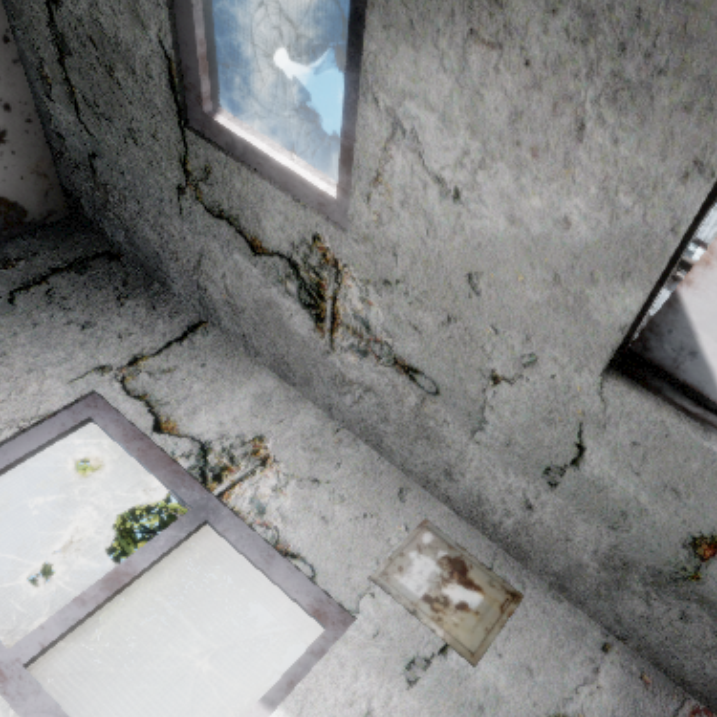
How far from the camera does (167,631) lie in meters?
9.20

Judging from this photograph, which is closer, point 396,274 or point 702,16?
point 702,16

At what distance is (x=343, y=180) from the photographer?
3.35 meters

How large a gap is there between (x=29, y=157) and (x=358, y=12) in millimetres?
3726

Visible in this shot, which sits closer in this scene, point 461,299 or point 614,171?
point 614,171

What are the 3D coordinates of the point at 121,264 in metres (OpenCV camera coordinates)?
(-1.93, -0.76, 5.62)

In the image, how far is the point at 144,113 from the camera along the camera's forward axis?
4.27m

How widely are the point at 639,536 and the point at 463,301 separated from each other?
1577 mm

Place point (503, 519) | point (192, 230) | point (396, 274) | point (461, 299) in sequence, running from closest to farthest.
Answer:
point (461, 299), point (396, 274), point (503, 519), point (192, 230)

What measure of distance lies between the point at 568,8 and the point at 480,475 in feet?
8.36

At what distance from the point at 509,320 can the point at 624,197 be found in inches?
34.0

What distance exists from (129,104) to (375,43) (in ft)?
7.32

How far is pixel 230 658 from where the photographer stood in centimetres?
860

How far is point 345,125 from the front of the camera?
3.14m

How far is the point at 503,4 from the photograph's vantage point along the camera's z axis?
223 centimetres

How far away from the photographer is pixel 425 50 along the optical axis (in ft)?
8.40

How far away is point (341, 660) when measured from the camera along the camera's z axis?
137 inches

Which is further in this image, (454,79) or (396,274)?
(396,274)

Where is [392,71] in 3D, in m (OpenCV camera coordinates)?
(0.17, -1.21, 2.73)

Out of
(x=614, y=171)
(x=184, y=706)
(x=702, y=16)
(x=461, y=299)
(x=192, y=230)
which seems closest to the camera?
(x=702, y=16)

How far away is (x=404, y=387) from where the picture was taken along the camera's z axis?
12.6ft

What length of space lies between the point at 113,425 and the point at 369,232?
2.41 m

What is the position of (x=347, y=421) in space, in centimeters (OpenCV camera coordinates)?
(-5, 48, 455)
